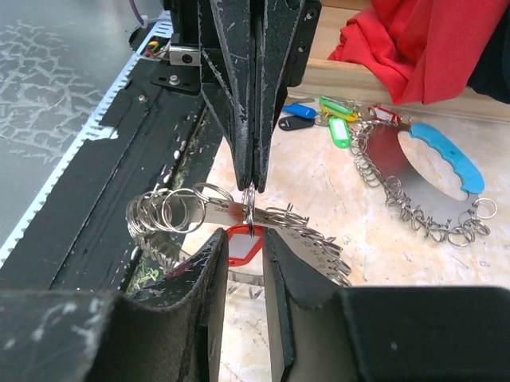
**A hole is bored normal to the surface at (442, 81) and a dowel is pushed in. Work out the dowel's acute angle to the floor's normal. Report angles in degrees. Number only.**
86

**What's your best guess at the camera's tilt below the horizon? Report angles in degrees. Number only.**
60

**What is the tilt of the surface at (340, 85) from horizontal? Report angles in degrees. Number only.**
86

